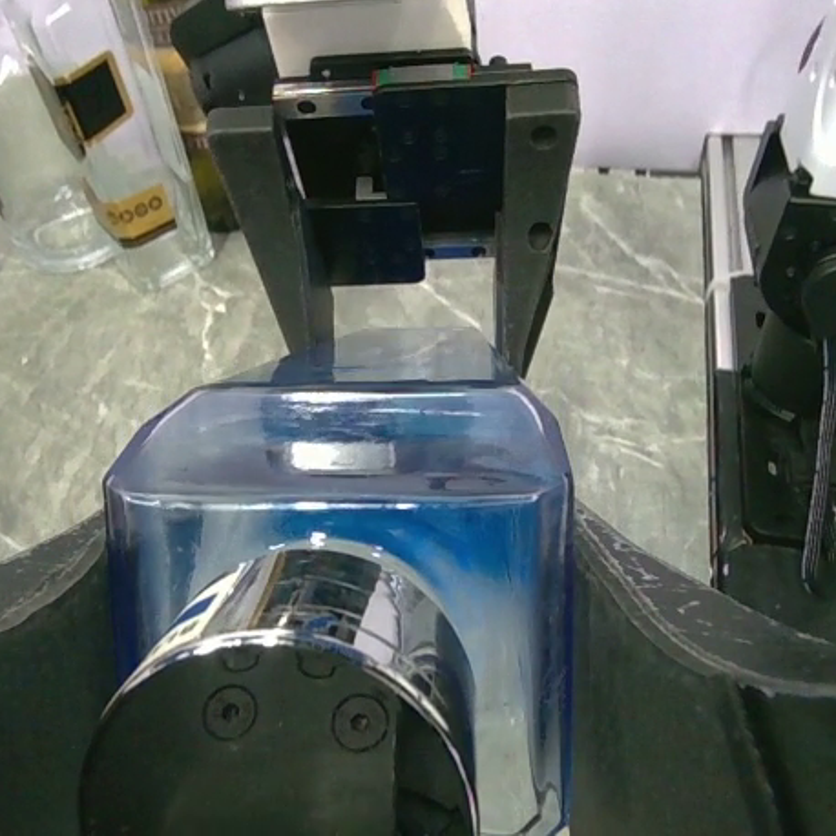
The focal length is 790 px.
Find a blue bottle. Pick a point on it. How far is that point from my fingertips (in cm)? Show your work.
Where the fingertips would meet: at (367, 495), depth ≈ 14.9 cm
Blue bottle: at (340, 497), depth ≈ 10.1 cm
Forward = object depth − fingertip depth = 10.1 − 14.9 = -4.8 cm
Right of the fingertips ≈ -0.1 cm
Down from the fingertips ≈ -0.5 cm
Straight-line distance = √(forward² + right² + down²) = √((-4.8)² + (-0.1)² + (-0.5)²) = 4.8 cm
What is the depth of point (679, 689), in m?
0.071
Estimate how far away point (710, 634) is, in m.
0.077
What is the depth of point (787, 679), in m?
0.057
